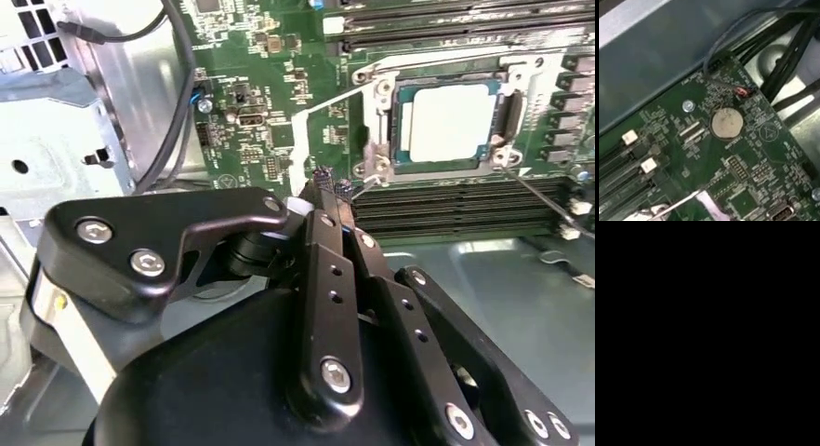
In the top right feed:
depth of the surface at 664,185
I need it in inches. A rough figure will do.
Roughly 9 inches.
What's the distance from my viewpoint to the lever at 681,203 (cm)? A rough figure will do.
Roughly 23 centimeters.
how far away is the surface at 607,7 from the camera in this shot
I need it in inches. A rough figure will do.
Roughly 4 inches.
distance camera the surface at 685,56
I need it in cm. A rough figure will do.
Roughly 18 centimeters.
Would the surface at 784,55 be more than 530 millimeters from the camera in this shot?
No.
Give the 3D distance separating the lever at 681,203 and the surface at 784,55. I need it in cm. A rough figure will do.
Roughly 12 centimeters.
